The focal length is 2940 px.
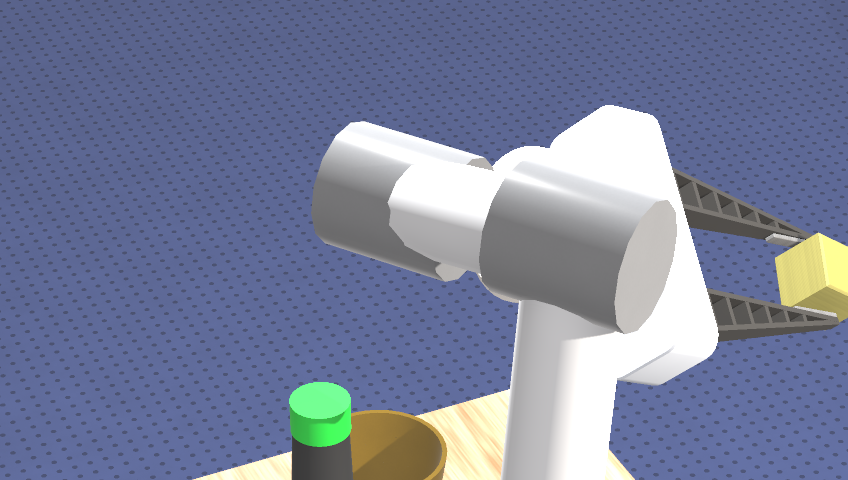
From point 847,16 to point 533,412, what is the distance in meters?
2.759

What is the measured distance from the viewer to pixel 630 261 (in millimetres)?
1120

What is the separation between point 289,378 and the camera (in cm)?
318.9

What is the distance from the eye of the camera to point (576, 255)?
1120 mm

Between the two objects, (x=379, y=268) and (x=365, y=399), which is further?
(x=379, y=268)

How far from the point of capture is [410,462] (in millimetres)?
1794

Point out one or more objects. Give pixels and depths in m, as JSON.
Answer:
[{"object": "block", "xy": [815, 275], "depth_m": 1.421}]

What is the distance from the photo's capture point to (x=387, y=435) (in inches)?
70.58

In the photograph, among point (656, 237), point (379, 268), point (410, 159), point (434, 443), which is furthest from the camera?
point (379, 268)

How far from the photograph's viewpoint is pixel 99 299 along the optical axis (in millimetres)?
3316

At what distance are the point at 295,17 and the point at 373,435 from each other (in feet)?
6.906

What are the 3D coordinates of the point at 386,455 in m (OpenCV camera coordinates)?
(-0.023, 0.132, 1.798)

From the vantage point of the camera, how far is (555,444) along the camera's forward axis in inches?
45.81

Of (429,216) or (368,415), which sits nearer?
(429,216)

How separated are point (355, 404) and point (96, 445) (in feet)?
0.918

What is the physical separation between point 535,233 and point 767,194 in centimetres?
239.3

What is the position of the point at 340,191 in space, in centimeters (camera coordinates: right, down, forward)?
(-3.5, -2.0, 122.8)

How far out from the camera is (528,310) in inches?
45.25
